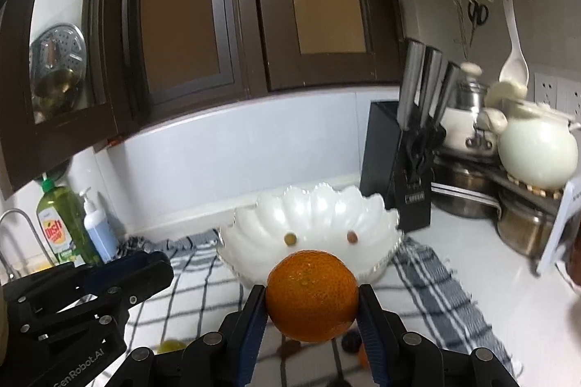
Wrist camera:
the on-screen vertical direction for getting the round orange at [312, 295] to the white bowl at [312, 211] is up
The white bowl at [312, 211] lies, in relation to the checked cloth at [435, 285], on the left side of it in the image.
direction to move the round orange at [312, 295] to reach the checked cloth at [435, 285], left or right: right
For the round orange at [312, 295] to end up where the black knife block at [394, 162] is, the camera-frame move is 13 centimetres to the right, 13 centimetres up and 28 centimetres forward.
For the white bowl at [312, 211] versus the checked cloth at [435, 285] in the camera frame, the vertical direction is up.
Judged by distance to the camera, the round orange at [312, 295] versus the white bowl at [312, 211] is closer.
In distance from the camera, the white bowl at [312, 211] compared with the checked cloth at [435, 285] is farther.
